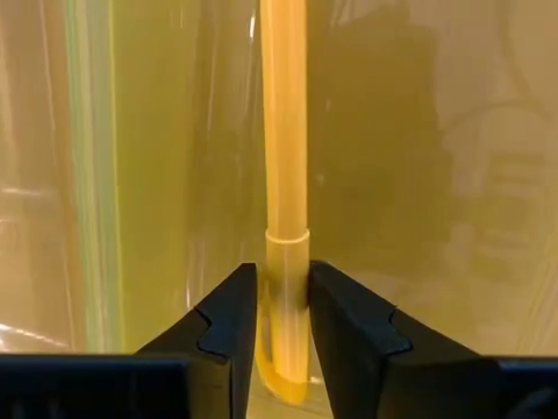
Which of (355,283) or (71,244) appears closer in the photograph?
(355,283)

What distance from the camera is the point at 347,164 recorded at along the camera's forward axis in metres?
0.113

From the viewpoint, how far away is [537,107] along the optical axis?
0.105 meters

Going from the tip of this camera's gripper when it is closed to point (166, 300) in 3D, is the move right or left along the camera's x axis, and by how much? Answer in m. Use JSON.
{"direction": "left", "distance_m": 0.038}

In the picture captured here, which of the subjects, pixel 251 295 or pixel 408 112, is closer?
pixel 251 295

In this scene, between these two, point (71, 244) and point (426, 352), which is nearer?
point (426, 352)

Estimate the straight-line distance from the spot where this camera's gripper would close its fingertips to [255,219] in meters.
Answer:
0.020

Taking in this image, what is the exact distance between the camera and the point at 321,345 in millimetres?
91

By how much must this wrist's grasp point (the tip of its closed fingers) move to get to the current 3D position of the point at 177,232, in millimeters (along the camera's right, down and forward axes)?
(-34, -13, 7)

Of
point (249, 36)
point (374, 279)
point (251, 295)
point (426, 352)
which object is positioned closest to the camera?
point (426, 352)

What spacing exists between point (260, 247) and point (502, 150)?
0.074 metres

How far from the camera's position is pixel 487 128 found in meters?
0.107

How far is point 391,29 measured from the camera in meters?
0.101

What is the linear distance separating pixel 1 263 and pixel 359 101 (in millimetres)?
143

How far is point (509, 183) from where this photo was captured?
4.37 inches

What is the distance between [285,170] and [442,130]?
4.7cm

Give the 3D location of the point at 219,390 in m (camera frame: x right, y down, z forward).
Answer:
(-0.007, 0.022, 0.045)

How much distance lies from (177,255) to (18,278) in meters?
0.073

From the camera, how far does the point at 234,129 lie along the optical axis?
0.361 ft

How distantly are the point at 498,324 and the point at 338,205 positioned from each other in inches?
2.53

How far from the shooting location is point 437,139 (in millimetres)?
109

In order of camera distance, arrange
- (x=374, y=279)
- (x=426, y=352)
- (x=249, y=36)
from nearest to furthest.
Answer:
(x=426, y=352) < (x=249, y=36) < (x=374, y=279)

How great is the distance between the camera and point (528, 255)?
0.383 feet

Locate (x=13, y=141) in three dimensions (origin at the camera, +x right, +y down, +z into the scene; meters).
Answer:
(-0.091, -0.023, 0.122)

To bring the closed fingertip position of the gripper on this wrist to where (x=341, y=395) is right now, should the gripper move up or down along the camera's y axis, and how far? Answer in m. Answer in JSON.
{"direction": "down", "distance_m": 0.019}

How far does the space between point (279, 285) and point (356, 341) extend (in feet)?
0.111

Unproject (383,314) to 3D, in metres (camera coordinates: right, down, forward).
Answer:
(0.019, 0.020, 0.072)
